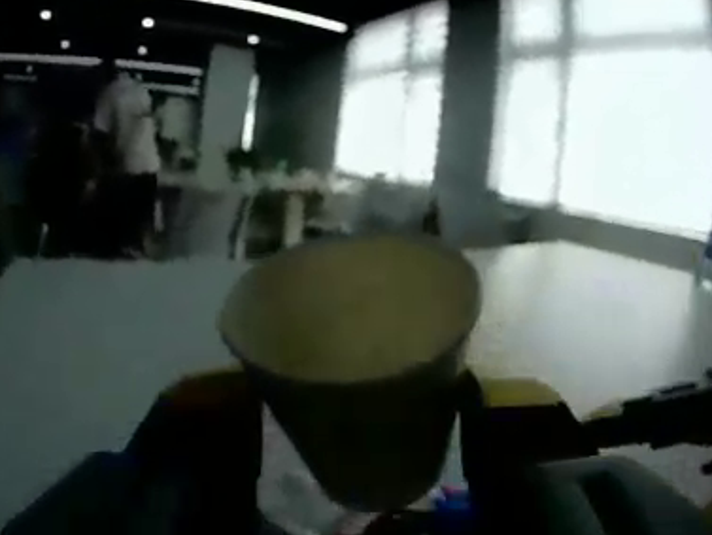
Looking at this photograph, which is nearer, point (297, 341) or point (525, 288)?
point (297, 341)

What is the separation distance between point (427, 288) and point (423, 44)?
12.787ft

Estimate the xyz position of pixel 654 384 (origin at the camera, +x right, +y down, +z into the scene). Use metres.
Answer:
(0.517, 0.232, 0.542)

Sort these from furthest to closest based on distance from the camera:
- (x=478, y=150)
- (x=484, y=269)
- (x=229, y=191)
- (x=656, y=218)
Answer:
(x=478, y=150), (x=656, y=218), (x=229, y=191), (x=484, y=269)

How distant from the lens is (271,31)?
15.530 feet

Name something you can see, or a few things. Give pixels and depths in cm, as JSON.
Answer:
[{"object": "white paper cup", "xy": [350, 352], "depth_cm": 8.2}, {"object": "white table", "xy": [76, 343], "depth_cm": 50.3}]

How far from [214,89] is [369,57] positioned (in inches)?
94.97

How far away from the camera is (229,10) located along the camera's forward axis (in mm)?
4372

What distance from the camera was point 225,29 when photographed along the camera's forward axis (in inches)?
173.89

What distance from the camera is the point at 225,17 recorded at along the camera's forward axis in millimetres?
4366

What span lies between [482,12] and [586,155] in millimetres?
1551

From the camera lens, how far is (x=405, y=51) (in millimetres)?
3549

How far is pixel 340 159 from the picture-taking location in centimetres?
456.5

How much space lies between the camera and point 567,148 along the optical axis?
2.30 metres

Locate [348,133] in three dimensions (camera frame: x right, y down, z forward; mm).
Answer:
(-87, -1536, 4432)

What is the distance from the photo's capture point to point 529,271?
4.273 ft

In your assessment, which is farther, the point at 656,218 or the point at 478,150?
the point at 478,150

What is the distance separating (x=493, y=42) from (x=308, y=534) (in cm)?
328.9
